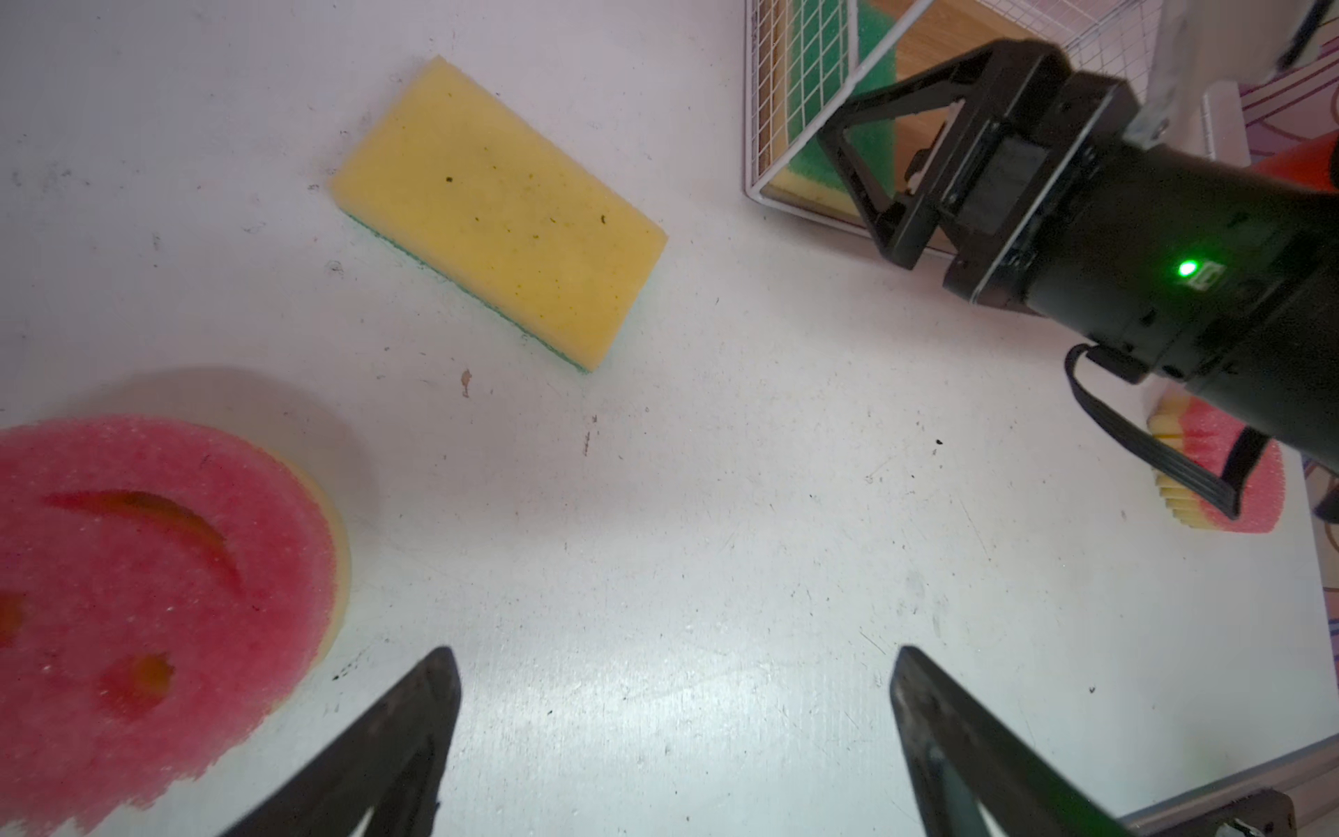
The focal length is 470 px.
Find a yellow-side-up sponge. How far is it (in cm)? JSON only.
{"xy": [501, 210], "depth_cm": 18.9}
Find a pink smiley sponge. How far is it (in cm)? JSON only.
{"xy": [146, 595], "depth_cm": 12.6}
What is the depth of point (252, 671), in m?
0.133
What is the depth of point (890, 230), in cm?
19.5
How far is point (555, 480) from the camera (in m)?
0.203
